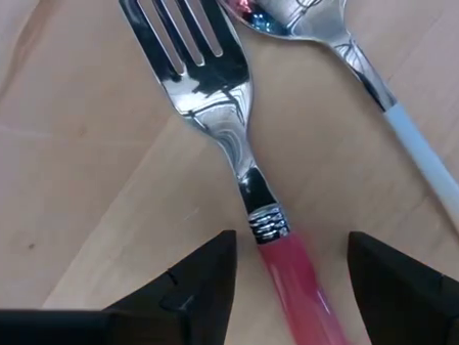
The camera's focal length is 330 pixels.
Prompt: State the distance between the gripper fingertips and the utensil at column 290, row 19.
A) 140 mm
B) 69 mm
C) 568 mm
D) 282 mm
Response: B

